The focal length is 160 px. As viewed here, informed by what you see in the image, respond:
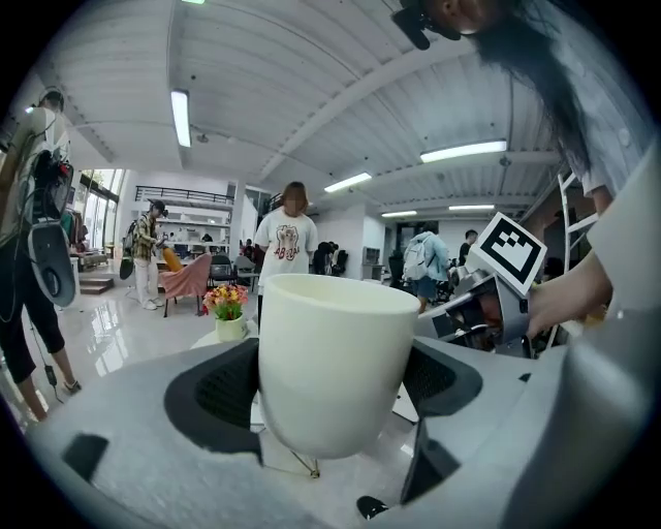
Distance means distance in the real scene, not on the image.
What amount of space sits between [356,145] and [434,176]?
188.1 cm

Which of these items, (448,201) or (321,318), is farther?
(448,201)

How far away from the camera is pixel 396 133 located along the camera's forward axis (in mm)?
1854

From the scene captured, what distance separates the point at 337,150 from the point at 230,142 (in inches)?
71.74

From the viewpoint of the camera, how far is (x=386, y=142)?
6.831 ft

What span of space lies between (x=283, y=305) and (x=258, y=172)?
4.231 meters

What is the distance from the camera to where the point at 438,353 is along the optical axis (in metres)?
0.072

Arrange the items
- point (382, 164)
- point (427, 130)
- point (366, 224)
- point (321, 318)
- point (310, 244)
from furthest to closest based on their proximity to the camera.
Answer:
point (366, 224) > point (382, 164) > point (427, 130) > point (310, 244) > point (321, 318)

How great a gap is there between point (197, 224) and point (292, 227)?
112.47 inches

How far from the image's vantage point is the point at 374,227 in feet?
16.917

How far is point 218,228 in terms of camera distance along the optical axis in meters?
3.000

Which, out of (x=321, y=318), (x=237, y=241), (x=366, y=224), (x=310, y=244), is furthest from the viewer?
(x=366, y=224)

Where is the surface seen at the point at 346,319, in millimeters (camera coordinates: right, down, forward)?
(7, 24, 64)

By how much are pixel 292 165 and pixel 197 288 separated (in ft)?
9.696

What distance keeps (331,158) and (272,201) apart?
102.49 inches

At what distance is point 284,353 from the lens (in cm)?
7.2

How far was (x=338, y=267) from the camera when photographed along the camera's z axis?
5.204 metres

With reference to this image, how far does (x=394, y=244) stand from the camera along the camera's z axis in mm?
5428

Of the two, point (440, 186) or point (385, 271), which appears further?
point (385, 271)

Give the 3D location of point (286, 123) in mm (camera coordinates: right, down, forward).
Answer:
(-647, -2085, 1814)

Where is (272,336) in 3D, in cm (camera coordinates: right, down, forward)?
(-3.1, 3.9, 7.7)

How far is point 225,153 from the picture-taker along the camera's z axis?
2.356 m
